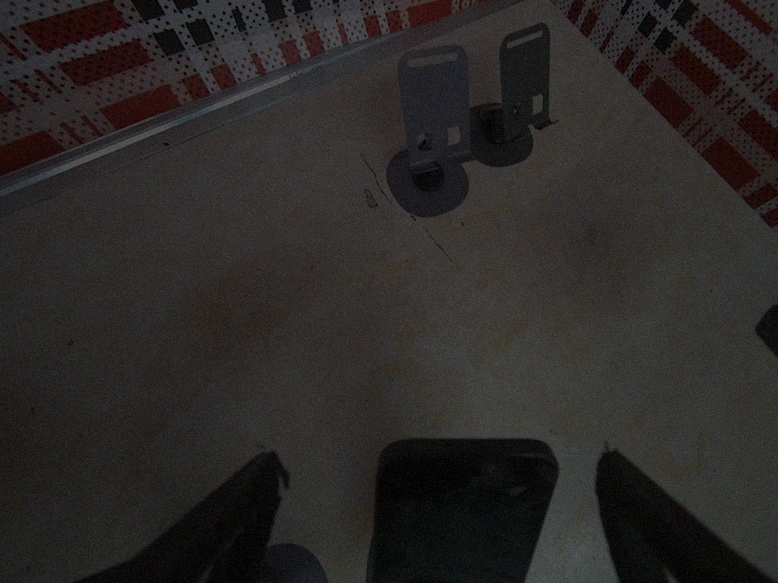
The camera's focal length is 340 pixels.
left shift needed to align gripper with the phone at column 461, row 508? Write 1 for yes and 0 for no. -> 0
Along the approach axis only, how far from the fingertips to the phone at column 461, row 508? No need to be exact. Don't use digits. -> two centimetres
